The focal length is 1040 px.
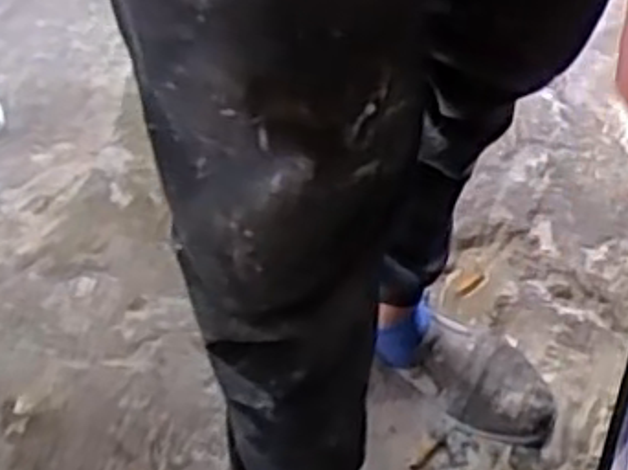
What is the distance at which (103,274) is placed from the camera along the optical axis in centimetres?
127.4

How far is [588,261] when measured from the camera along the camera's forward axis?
1216 mm

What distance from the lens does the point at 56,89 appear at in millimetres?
1452

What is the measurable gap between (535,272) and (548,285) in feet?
0.08

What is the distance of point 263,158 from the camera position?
63.1 centimetres

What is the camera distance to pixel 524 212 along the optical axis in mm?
1275

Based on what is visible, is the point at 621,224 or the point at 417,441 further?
the point at 621,224

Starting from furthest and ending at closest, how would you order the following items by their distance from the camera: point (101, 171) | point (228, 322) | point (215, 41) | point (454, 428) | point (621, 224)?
1. point (101, 171)
2. point (621, 224)
3. point (454, 428)
4. point (228, 322)
5. point (215, 41)

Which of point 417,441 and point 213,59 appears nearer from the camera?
point 213,59

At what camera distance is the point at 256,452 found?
897 mm

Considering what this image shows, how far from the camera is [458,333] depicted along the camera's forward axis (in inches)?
44.21

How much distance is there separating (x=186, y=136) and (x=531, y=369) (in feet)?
1.91

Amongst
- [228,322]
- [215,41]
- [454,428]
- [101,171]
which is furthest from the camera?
[101,171]

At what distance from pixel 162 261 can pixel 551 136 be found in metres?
0.52

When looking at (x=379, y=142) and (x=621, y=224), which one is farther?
(x=621, y=224)

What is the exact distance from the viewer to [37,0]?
1.56 m

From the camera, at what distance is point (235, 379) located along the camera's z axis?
797mm

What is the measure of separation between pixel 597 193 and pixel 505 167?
123mm

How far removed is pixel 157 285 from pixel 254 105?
27.44 inches

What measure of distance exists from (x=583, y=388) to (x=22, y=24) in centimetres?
93.4

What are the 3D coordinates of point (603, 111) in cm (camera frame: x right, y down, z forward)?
(37.9, -16.3, 133.6)

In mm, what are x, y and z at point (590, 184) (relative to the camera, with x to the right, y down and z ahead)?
(345, -63, 1276)

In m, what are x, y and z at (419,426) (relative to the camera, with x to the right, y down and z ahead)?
(0.114, 0.208, 1.123)
